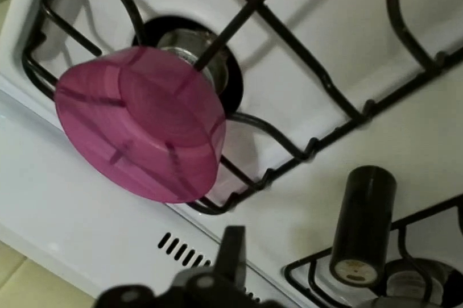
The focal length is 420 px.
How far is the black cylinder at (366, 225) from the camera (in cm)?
30.1
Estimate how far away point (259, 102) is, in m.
0.352
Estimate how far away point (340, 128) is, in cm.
32.0
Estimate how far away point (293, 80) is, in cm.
31.9
